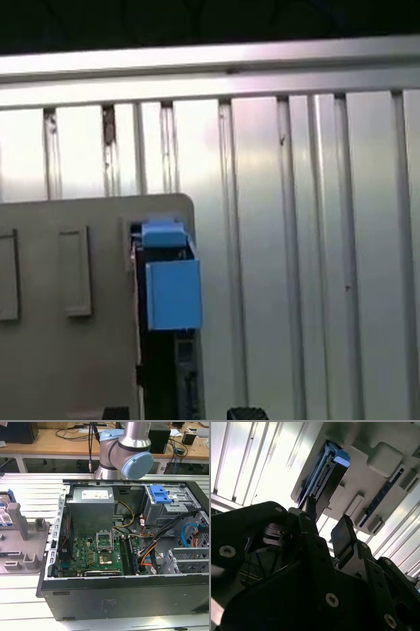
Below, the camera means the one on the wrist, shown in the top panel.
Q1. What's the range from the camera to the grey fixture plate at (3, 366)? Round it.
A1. 0.34 meters.

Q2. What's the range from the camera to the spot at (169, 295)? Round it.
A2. 0.20 meters.

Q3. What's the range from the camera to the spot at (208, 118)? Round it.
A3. 0.37 meters.

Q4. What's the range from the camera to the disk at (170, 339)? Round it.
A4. 0.21 meters.

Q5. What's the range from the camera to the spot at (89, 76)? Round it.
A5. 0.36 meters.

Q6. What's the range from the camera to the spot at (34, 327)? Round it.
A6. 0.34 meters.

